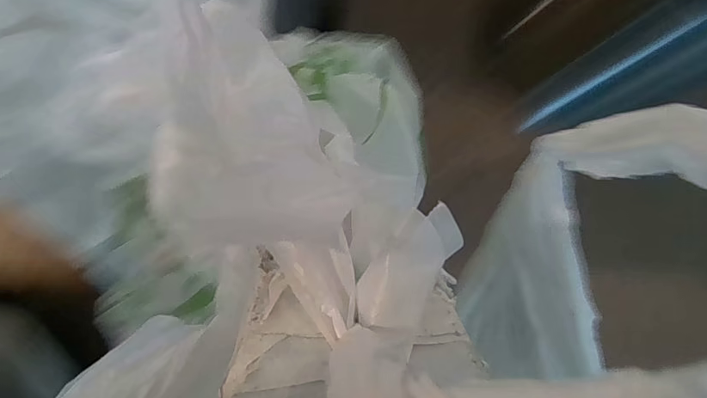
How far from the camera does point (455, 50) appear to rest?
705mm

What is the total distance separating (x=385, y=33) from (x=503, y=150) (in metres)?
0.203

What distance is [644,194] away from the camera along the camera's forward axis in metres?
0.715

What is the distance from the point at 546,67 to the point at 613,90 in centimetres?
7.3

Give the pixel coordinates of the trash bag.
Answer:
(243, 154)

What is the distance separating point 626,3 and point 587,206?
284 mm

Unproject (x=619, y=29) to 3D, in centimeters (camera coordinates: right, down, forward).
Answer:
(22.4, -14.4, 50.5)

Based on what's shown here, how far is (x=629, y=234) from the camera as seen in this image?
0.710 metres

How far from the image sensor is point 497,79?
0.701 m

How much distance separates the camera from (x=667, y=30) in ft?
1.526

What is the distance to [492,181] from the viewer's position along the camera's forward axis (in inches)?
27.33

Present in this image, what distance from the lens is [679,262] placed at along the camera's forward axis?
716 mm

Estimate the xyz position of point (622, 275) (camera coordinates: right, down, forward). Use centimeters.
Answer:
(32.1, 9.4, 70.6)

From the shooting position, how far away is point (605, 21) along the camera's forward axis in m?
0.512
